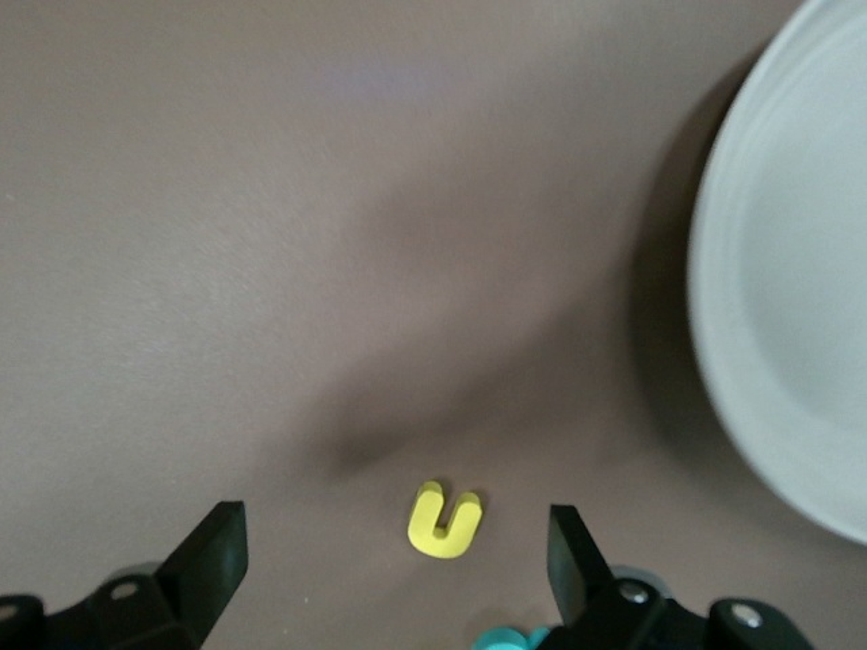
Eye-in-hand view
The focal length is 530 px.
1. The distance from the gripper fingertips to the plate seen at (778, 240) is what?
about 15.1 cm
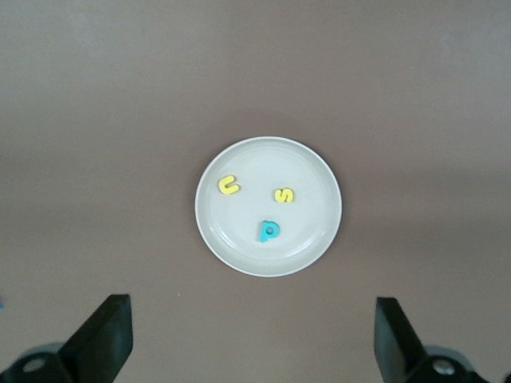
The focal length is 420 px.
2. The distance from the gripper fingertips to the plate seen at (268, 196) is what?
about 41.3 cm
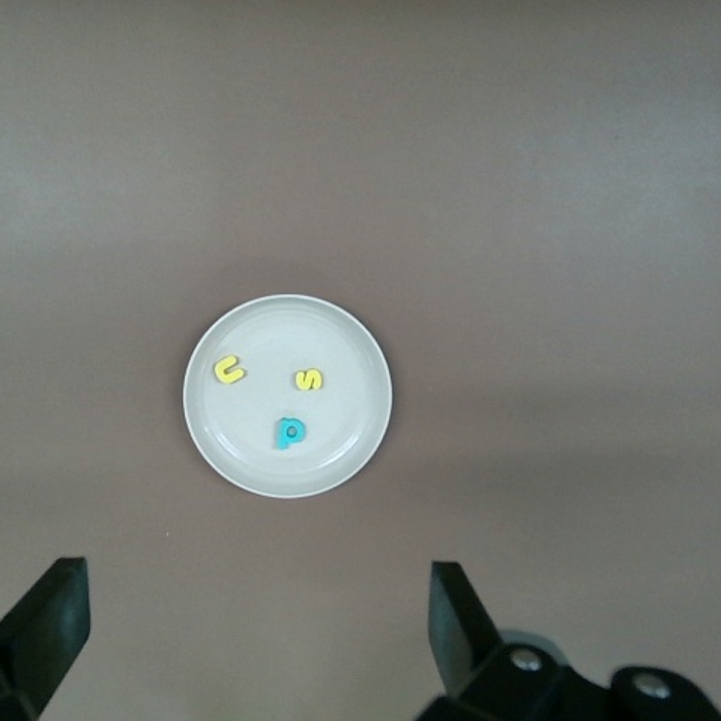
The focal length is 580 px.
3. The distance from the gripper fingertips to the plate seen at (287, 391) is what?
about 40.6 cm
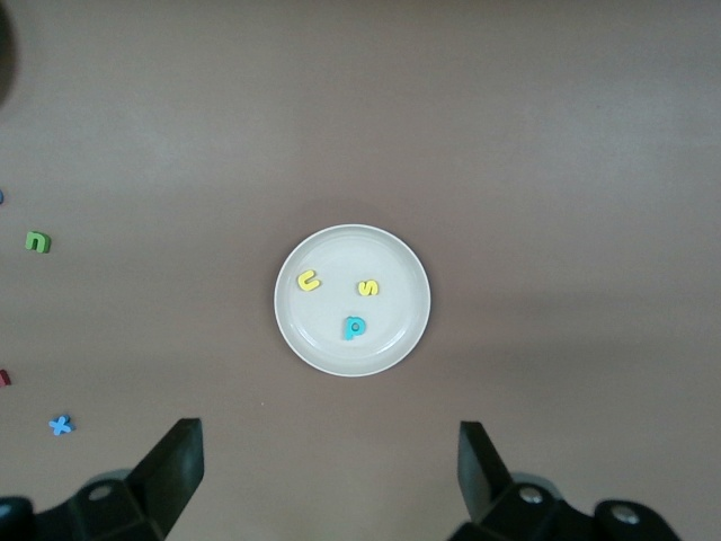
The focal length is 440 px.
4. The distance from the gripper fingertips to the plate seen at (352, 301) is what?
about 40.8 cm
